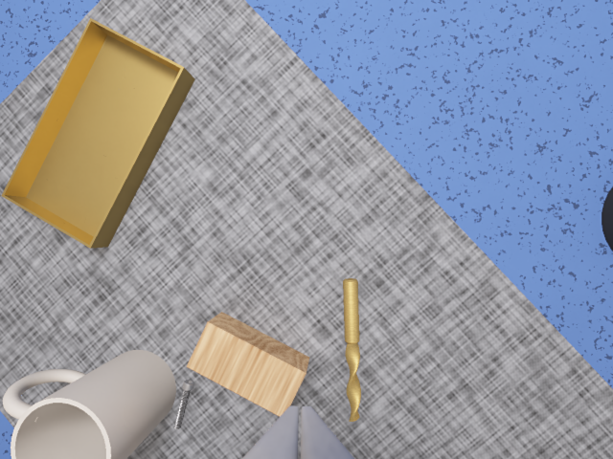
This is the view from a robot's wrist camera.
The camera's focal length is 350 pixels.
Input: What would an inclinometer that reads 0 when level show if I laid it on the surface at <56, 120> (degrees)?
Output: Approximately 90 deg
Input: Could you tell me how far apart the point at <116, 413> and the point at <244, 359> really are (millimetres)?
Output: Approximately 91 mm
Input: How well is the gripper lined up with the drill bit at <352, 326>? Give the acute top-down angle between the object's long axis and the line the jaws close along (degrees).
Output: Approximately 87 deg
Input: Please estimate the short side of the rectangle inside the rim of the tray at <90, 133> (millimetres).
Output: Approximately 89 mm
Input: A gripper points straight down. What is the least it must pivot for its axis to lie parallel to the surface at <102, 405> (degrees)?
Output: Approximately 0 deg
